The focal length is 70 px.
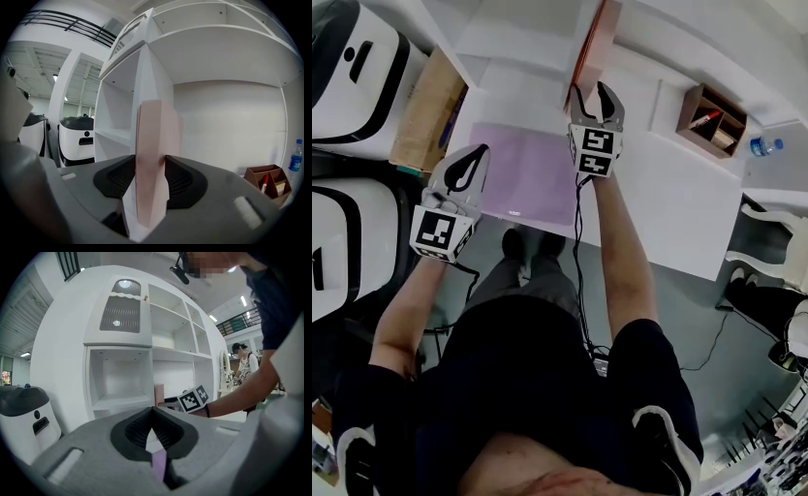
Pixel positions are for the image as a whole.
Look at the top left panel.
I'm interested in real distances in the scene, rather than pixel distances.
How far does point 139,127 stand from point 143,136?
15 millimetres

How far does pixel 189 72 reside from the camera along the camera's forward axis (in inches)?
9.38

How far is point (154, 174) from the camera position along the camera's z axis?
0.298ft

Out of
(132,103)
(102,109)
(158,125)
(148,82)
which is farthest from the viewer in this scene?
(132,103)

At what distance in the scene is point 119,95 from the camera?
371 millimetres

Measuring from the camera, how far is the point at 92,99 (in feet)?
10.00

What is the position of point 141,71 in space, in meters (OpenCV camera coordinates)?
(-0.022, -0.102, 0.132)

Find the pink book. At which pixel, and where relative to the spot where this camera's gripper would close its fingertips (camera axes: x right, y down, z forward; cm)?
(152,143), offset (0.8, -2.1, -0.8)

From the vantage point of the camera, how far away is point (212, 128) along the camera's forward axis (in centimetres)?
26.3

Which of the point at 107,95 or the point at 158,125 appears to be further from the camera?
the point at 107,95

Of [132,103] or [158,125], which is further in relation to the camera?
[132,103]

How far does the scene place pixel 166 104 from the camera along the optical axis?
0.357 ft

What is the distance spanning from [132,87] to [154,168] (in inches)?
15.51

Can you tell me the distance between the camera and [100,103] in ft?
0.94

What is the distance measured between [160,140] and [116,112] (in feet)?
1.13

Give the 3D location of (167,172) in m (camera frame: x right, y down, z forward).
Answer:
(0.022, 0.071, 0.086)

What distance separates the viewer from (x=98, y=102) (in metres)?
0.28

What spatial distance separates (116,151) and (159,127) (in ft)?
1.22
